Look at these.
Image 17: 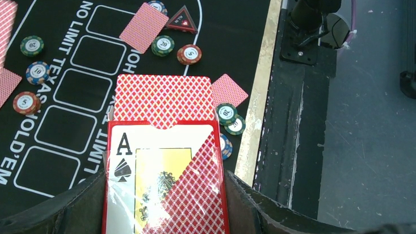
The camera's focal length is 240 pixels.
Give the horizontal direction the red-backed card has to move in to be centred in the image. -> Right.
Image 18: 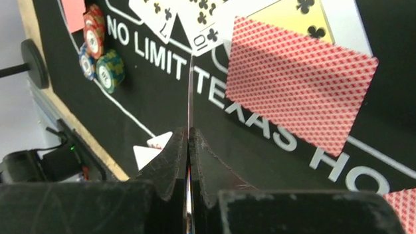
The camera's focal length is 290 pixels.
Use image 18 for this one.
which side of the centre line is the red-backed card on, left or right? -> Right.
